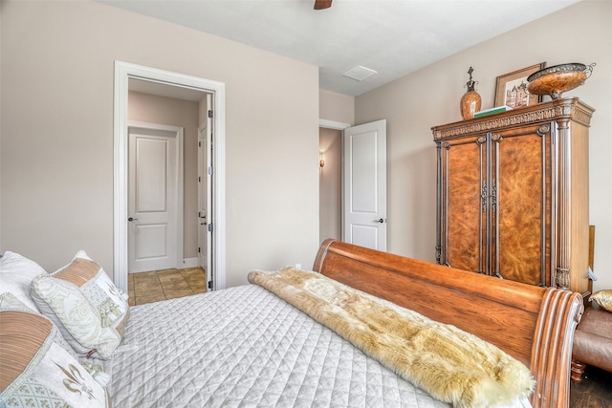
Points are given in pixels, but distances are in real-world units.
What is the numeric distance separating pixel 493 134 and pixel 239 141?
7.67ft

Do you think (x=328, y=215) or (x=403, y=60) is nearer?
(x=403, y=60)

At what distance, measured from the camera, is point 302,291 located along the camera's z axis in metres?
1.70

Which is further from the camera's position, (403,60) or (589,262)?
(403,60)

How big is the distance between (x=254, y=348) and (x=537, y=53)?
3307 mm

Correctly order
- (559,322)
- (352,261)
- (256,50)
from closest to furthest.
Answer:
(559,322) < (352,261) < (256,50)

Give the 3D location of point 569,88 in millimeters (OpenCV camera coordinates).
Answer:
(1838, -807, 2059)

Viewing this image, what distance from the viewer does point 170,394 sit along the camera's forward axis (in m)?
0.92

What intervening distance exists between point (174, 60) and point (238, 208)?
154 centimetres

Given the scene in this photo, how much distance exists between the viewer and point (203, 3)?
2.46 metres

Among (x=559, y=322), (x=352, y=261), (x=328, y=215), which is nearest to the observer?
(x=559, y=322)

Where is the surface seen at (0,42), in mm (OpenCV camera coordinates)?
(-2245, -1187, 2168)

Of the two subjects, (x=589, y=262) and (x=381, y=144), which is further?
(x=381, y=144)

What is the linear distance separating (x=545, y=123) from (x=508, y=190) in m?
0.52

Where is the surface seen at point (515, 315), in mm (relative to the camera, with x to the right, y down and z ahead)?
(817, 435, 1148)

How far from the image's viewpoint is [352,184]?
438 centimetres

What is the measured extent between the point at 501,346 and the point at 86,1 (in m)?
3.63

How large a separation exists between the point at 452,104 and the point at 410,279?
2.52 meters

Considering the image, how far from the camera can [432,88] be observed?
3494 mm

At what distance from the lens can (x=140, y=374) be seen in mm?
1022

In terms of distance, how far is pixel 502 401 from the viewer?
849mm

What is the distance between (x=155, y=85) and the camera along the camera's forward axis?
4.19 metres

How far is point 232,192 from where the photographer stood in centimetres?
309
